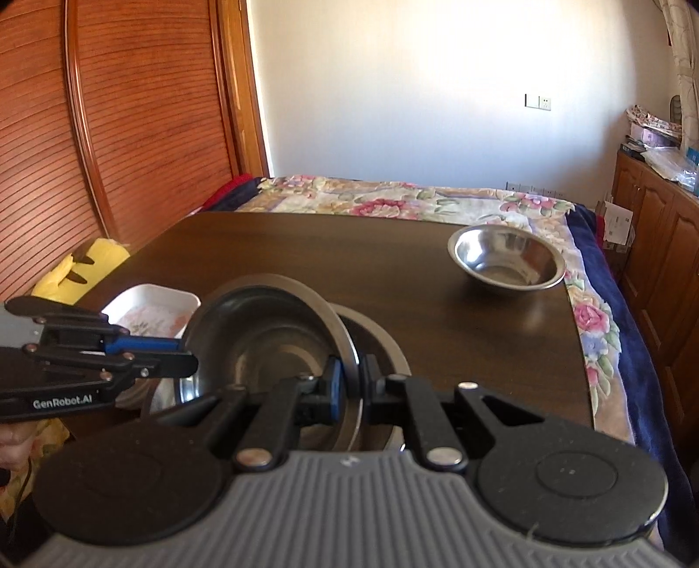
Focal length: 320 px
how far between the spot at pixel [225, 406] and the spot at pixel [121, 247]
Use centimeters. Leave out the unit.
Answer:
90.5
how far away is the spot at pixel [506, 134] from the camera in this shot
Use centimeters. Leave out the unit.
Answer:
164.5
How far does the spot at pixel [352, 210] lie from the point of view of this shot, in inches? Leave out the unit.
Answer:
46.8
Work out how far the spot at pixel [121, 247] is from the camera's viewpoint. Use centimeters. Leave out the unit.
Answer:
72.9
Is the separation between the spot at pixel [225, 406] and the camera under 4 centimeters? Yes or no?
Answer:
no
